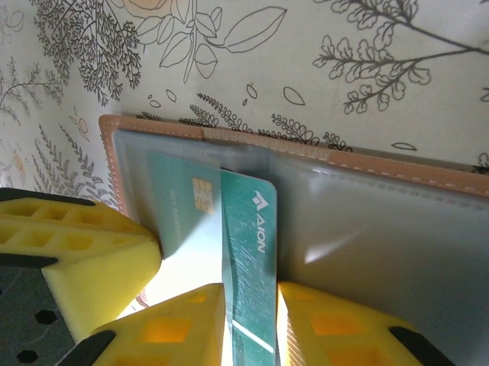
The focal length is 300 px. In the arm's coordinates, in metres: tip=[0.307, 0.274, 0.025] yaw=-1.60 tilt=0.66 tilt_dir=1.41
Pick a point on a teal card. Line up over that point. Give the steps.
Teal card: at (248, 222)
Where the gripper would land: (256, 290)
Gap right in the image ≈ -0.002 m
Gap up in the image ≈ 0.024 m
Image right, in the arm's axes = (cos(yaw), sin(yaw)) = (cos(-1.60), sin(-1.60)) = (-0.029, -1.000)
Image up, in the arm's axes = (-sin(yaw), cos(yaw)) = (1.000, -0.029)
Move = gap right · image right + gap up · image up = -0.002 · (-0.029, -1.000) + 0.024 · (1.000, -0.029) = (0.024, 0.001) m
Goal = tip + move = (0.307, 0.274) + (0.024, 0.001) = (0.331, 0.275) m
Length of the move = √(0.024² + 0.001²) = 0.024 m
Already lined up (within 0.02 m)? 0.024 ≥ 0.02, so no
